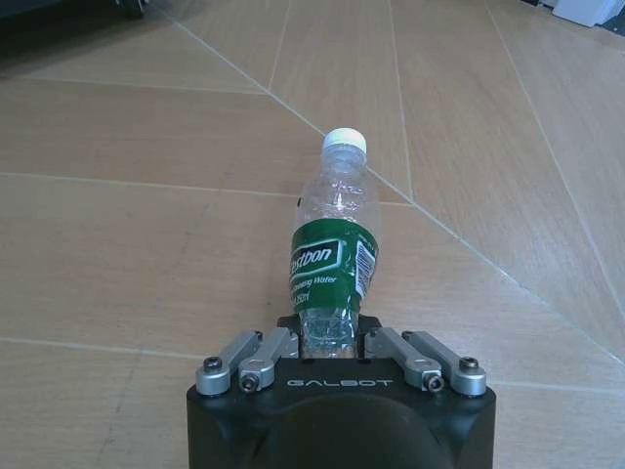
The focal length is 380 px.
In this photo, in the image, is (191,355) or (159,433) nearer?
(159,433)

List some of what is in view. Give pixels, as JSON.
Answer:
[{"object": "clear bottle", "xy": [332, 262]}]

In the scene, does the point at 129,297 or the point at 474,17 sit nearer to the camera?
the point at 129,297

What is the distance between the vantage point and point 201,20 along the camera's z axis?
19.44 inches

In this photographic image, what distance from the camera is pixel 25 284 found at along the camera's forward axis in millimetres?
264

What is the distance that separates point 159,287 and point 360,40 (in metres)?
0.392

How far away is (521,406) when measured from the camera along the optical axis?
230 mm

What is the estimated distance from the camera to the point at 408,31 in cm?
49.5

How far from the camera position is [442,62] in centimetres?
45.5

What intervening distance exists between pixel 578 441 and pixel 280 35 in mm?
491

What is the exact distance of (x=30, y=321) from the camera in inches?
9.77

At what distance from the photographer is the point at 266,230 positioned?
298 millimetres

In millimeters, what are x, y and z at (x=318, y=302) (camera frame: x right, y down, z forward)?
(5, 30, 180)

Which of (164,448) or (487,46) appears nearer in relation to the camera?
(164,448)

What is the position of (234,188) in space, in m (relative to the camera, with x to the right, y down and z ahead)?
(-0.062, -0.042, 0.323)

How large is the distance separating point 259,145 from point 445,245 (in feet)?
0.617

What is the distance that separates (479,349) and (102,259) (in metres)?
0.272

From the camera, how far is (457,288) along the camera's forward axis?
276 millimetres
